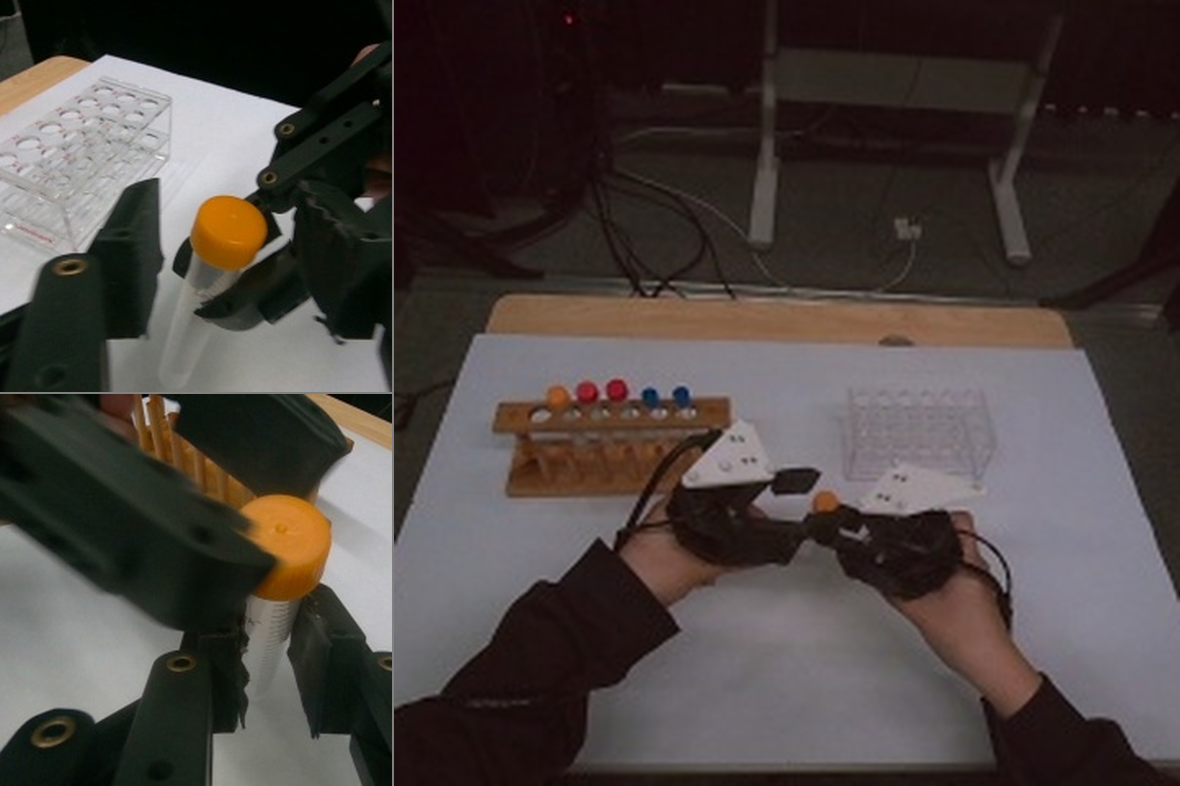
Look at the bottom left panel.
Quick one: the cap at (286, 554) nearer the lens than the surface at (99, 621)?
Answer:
yes
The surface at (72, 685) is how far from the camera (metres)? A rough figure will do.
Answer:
0.23 metres
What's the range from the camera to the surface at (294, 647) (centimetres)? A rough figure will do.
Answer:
9 centimetres
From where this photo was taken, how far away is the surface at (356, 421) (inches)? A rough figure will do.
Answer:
18 inches
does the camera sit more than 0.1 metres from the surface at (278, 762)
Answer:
yes
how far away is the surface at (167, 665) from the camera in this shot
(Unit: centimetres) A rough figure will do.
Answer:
7 centimetres
